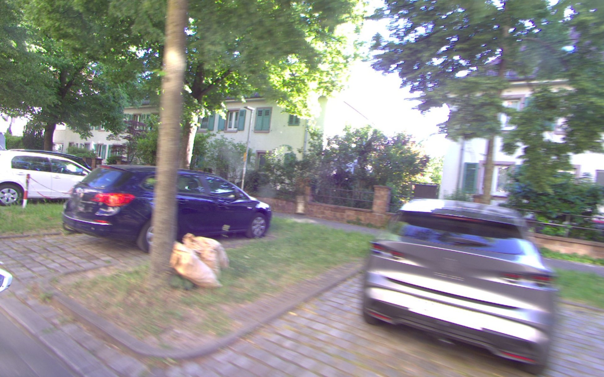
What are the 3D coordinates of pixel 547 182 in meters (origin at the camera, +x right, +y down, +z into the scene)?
(6.20, -0.35, 7.89)

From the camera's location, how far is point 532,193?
9.92 meters

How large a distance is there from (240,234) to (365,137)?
10.1 meters

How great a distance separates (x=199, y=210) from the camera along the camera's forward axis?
6109mm

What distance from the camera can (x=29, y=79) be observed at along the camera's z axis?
1335 centimetres

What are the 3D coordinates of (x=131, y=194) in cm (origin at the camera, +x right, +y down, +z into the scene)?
(-283, -3, 513)

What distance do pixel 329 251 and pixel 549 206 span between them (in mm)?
7459

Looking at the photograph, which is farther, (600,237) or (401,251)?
(600,237)

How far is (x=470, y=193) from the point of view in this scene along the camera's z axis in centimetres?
1136

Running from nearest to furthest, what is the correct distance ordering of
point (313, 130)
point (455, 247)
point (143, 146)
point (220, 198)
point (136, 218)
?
point (455, 247) < point (136, 218) < point (220, 198) < point (313, 130) < point (143, 146)

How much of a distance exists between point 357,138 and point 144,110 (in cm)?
2048

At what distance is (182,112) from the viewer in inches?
138

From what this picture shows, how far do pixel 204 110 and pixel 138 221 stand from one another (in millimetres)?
6891

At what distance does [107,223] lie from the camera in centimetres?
486

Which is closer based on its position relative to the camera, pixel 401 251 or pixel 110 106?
pixel 401 251

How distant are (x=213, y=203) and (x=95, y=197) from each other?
206 centimetres

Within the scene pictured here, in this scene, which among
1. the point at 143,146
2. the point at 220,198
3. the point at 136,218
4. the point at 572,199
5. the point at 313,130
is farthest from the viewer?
the point at 143,146

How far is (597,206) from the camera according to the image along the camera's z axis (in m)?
9.50

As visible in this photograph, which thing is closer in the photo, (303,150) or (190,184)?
(190,184)

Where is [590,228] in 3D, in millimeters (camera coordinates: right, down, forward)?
(8709, 925, 9413)

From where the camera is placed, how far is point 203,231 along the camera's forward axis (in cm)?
627

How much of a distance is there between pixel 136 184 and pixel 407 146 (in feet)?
49.9

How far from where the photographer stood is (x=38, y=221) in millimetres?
6573
